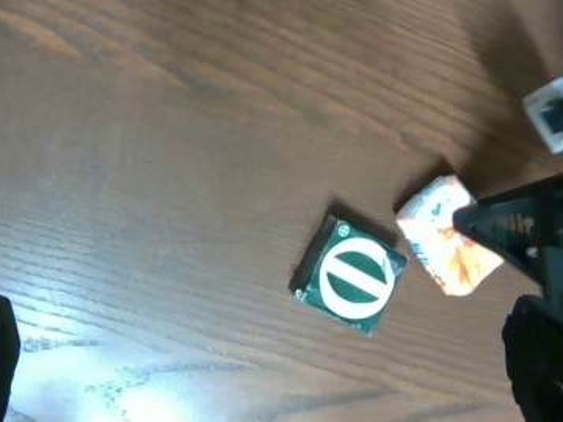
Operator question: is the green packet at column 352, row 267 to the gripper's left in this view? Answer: no
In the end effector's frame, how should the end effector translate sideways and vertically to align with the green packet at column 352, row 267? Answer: right: 6.6 centimeters and down: 16.0 centimeters
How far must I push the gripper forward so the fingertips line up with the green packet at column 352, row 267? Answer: 21.0 centimeters
